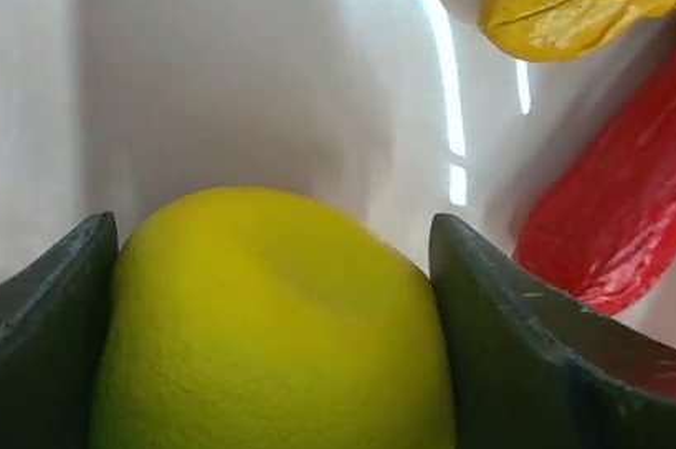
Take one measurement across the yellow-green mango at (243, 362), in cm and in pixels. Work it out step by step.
Physical size ~ 5.6 cm
Edge pixels: (101, 362), (447, 362)
Size in pixels = 447 - 101 = 346 px
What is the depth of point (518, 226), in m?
0.181
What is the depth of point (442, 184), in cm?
17.5
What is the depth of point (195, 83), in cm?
15.8
